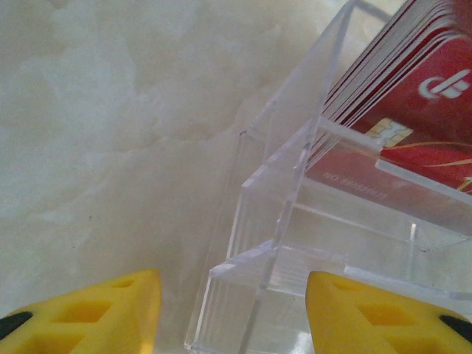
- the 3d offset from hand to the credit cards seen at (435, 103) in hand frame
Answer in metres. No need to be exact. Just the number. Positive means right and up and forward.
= (+0.05, +0.06, +0.00)
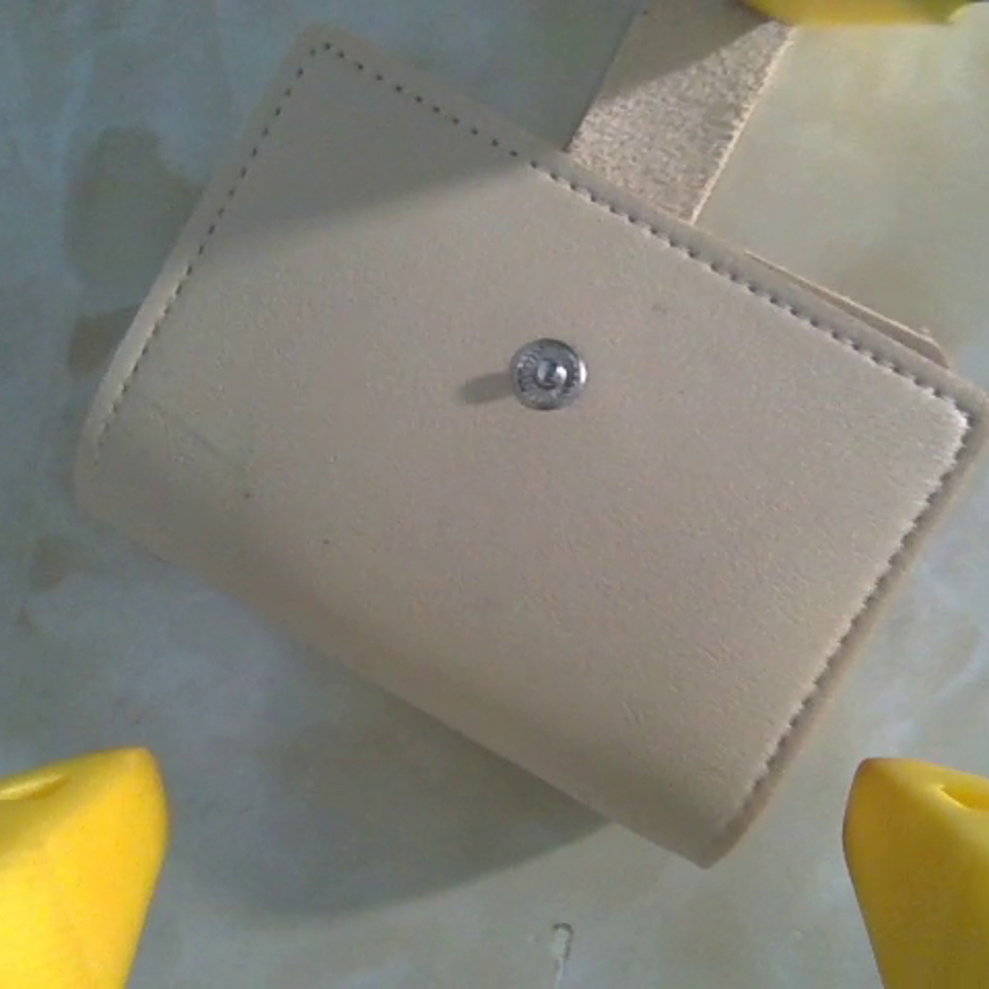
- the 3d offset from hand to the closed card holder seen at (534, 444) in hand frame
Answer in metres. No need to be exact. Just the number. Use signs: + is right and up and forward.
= (+0.00, +0.03, +0.03)
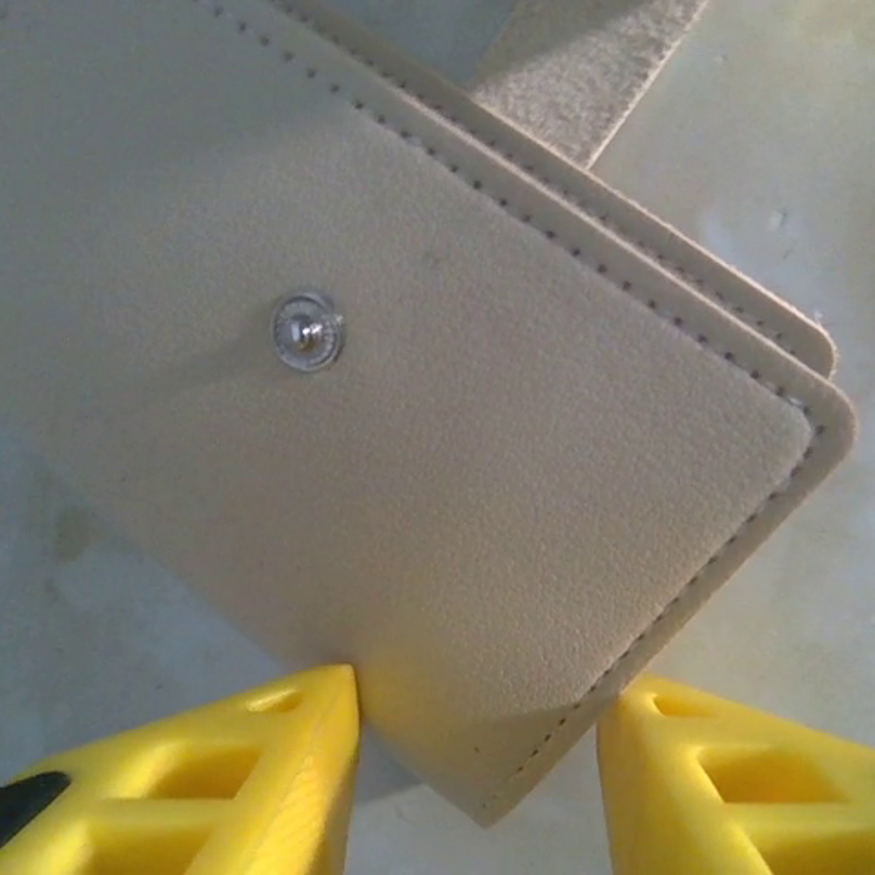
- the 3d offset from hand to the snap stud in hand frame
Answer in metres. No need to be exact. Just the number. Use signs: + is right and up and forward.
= (-0.02, +0.05, +0.01)
